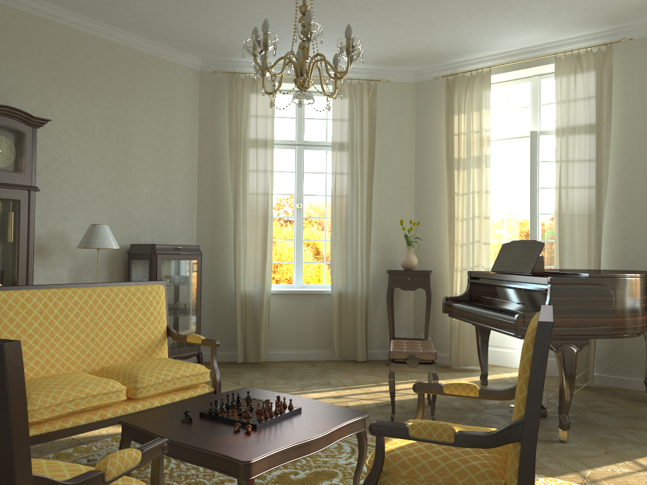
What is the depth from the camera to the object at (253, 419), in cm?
279.9
